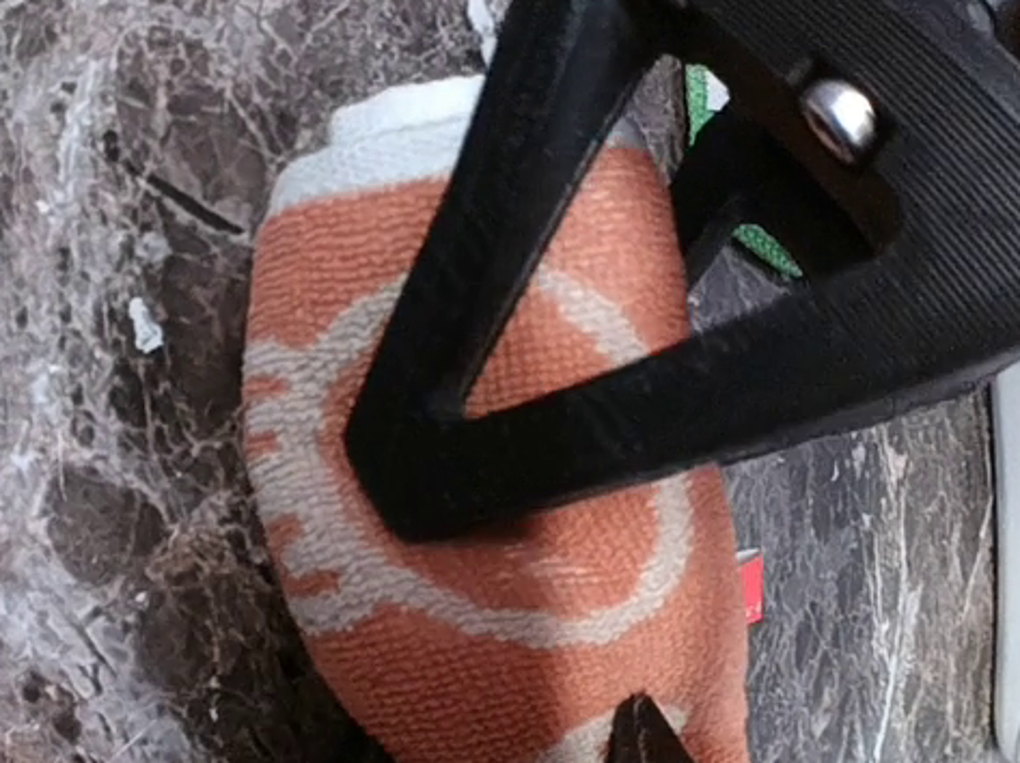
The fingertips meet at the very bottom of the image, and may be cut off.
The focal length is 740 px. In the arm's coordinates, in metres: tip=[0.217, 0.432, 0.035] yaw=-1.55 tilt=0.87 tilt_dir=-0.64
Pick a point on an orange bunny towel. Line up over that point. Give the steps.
Orange bunny towel: at (486, 651)
Spot straight below the gripper: (503, 731)
Offset right in the picture: about -0.013 m
Offset up in the picture: about 0.015 m
Picture right, in the arm's axes = (cos(yaw), sin(yaw)) = (cos(-1.55), sin(-1.55)) = (0.021, -1.000)
Picture up, in the arm's axes = (-sin(yaw), cos(yaw)) = (1.000, 0.021)
Move = offset right * picture right + offset up * picture up = -0.013 * (0.021, -1.000) + 0.015 * (1.000, 0.021) = (0.015, 0.013) m
New position = tip + move = (0.217, 0.432) + (0.015, 0.013) = (0.232, 0.445) m
Length of the move = sqrt(0.015^2 + 0.013^2) = 0.01985 m
Lined up before the move (within 0.02 m)? 0.01985 < 0.02, so yes
